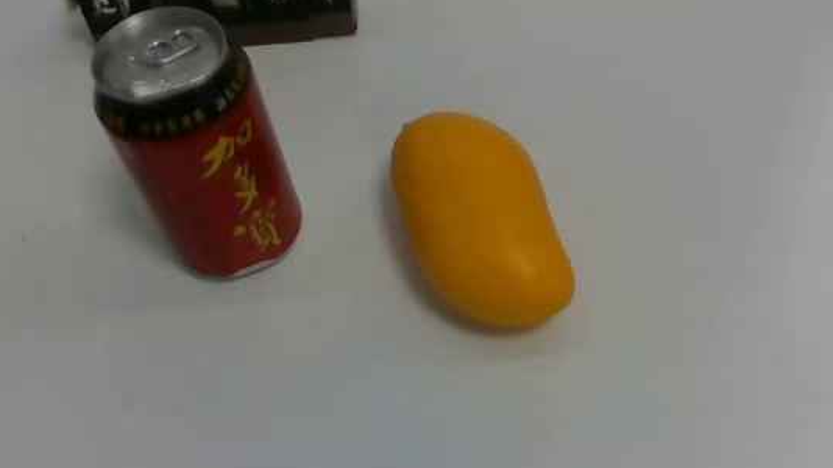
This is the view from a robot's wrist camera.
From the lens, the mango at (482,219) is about 40 cm away.
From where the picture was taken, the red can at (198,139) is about 38 cm away.
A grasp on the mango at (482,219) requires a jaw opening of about 6 cm.
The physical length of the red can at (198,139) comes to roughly 12 cm.
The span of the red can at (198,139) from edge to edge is 6 cm.
